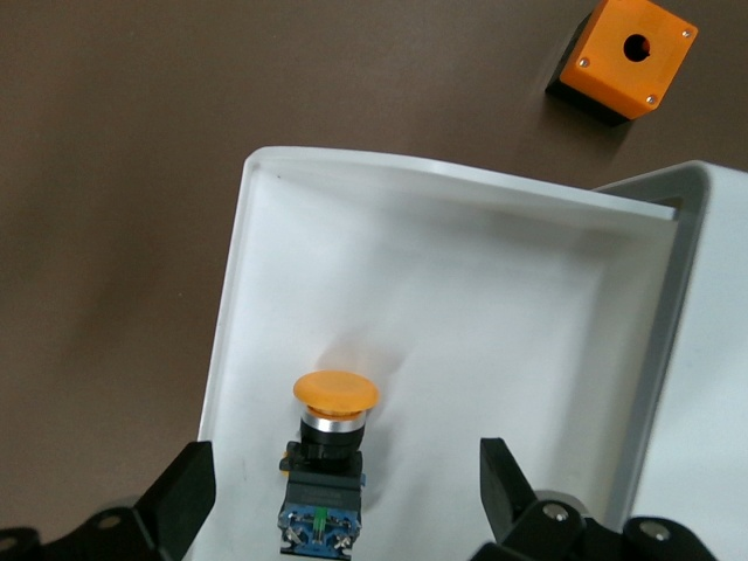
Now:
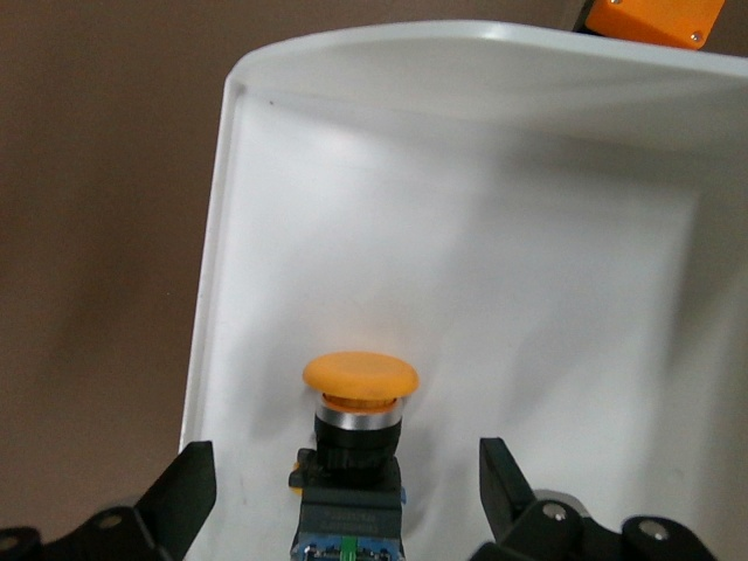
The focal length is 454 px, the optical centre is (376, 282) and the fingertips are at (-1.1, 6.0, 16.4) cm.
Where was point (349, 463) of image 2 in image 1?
[324, 455]
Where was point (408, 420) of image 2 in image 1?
[371, 424]
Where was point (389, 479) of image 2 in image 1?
[353, 468]
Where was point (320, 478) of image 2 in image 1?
[302, 465]
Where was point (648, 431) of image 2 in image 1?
[555, 441]
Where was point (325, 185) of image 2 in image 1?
[318, 242]
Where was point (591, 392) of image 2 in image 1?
[514, 408]
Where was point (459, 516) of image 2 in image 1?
[408, 498]
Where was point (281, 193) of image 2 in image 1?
[283, 247]
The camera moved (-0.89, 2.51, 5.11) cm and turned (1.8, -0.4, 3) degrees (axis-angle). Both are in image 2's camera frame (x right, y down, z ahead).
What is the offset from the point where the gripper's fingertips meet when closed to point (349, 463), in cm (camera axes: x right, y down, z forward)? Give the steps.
Same point in image 1: (324, 455)
Lens distortion: small, but the parallax is too slight for a reliable depth
Depth by eye ~ 14.2 cm
Right of the camera = (x - centre x) * depth / focal length = (349 - 376) * 14.2 / 454 = -0.8 cm
Down from the camera = (y - centre y) * depth / focal length = (463 - 282) * 14.2 / 454 = 5.7 cm
Offset = (right, down, depth) - fingertips = (-0.8, 5.7, 14.2) - (-1.1, 6.0, 16.4) = (0.3, -0.3, -2.2) cm
If I closed now, would that point be between the fingertips? yes
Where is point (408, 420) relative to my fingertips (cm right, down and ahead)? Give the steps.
Same point in image 1: (371, 424)
Lens distortion: small
Corrected for the turn = (371, 424) rotated by (-1.8, 0.4, -3) degrees = (382, 440)
Disparity in x = 382 - 408 = -26 px
Pixels from centre = 382 - 376 = 6 px
Depth = (focal length * move right - pixels from centre * move ahead) / disparity = (454 * (-0.89) - 6 * 5.11) / (-26) = (-404.06 - 30.66) / (-26) = -434.72 / (-26) = 16.7 cm
Right of the camera = (x - centre x) * depth / focal length = (408 - 376) * 16.7 / 454 = 1.2 cm
Down from the camera = (y - centre y) * depth / focal length = (420 - 282) * 16.7 / 454 = 5.1 cm
Offset = (right, down, depth) - fingertips = (1.2, 5.1, 16.7) - (-1.1, 6.0, 16.4) = (2.3, -0.9, 0.3) cm
If I closed now, would that point be between the fingertips? maybe
